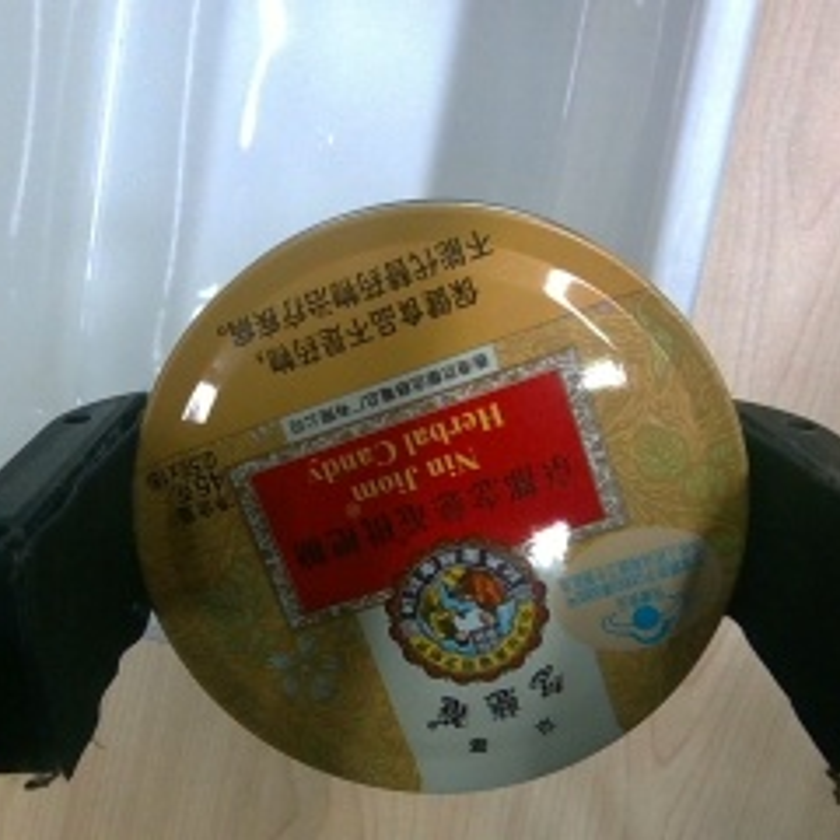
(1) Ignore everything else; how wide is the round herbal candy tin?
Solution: It measures about 6.6 centimeters.
